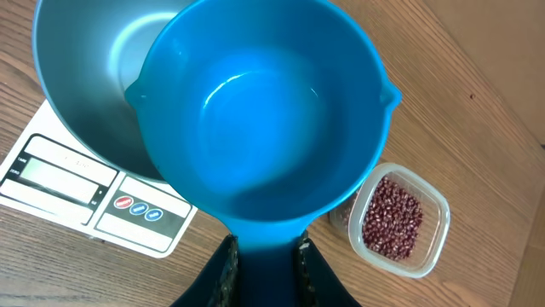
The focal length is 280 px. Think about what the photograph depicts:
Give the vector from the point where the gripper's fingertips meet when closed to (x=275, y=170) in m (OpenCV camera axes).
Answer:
(0.002, -0.026, 0.035)

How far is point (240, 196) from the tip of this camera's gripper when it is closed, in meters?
0.037

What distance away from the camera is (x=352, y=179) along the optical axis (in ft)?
0.321

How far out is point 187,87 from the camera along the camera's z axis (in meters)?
0.117

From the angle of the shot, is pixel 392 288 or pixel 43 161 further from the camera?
pixel 392 288

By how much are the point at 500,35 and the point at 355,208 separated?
0.383 metres

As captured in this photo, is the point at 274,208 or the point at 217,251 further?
the point at 274,208

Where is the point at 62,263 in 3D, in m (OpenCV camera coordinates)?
(-0.188, 0.097, 0.244)

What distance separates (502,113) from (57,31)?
0.707 metres

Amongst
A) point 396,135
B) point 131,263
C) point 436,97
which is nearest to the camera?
point 131,263

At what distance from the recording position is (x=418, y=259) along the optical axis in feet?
1.208

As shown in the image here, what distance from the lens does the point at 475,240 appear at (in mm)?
533

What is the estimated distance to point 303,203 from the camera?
102 mm

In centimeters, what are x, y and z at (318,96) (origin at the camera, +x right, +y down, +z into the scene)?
(2.1, -2.6, 12.8)

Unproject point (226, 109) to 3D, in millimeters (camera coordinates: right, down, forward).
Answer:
(-22, -21, 131)

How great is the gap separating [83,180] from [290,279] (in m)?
0.222

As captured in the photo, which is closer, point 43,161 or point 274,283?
point 274,283

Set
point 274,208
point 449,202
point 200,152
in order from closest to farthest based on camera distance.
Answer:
point 274,208 < point 200,152 < point 449,202

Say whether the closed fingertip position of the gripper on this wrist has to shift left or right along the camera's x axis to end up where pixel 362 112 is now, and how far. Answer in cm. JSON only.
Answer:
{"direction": "right", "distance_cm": 3.5}

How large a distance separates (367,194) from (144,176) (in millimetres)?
226

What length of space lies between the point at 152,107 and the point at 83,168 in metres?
0.179

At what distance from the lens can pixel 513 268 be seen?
0.605 m

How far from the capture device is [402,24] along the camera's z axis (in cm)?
41.3

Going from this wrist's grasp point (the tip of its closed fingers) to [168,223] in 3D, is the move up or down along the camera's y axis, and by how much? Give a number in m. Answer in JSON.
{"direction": "down", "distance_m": 0.033}

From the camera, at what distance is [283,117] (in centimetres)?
13.2

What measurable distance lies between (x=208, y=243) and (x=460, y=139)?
466 millimetres

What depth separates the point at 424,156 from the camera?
452 millimetres
